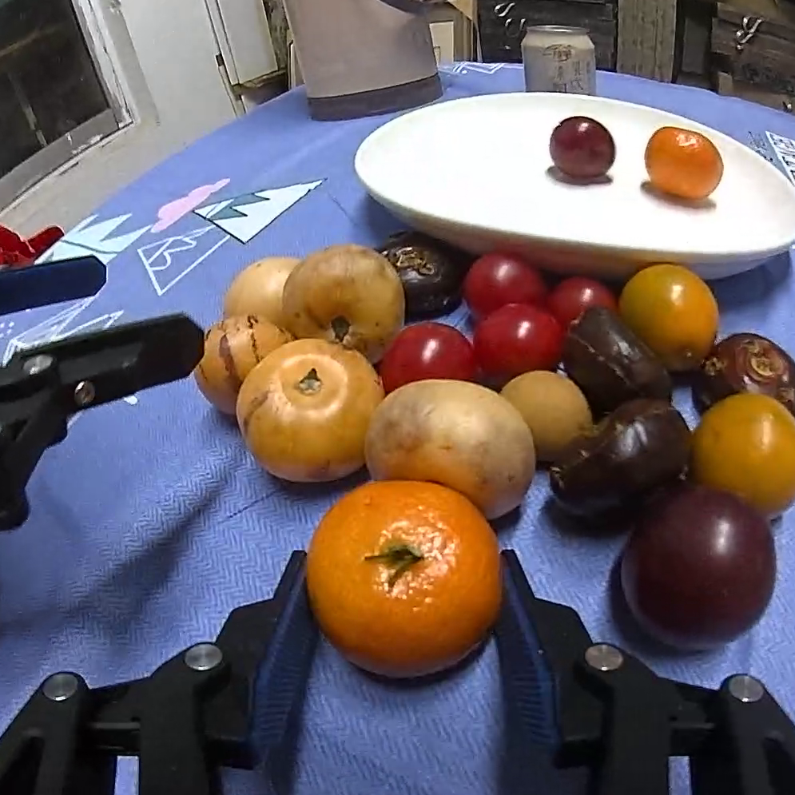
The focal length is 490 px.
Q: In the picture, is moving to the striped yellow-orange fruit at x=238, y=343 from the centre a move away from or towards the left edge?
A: Towards
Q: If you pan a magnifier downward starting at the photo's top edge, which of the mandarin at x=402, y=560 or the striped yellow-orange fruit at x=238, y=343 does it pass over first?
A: The striped yellow-orange fruit
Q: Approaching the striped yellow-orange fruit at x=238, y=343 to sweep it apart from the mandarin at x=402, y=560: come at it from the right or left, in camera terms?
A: Right
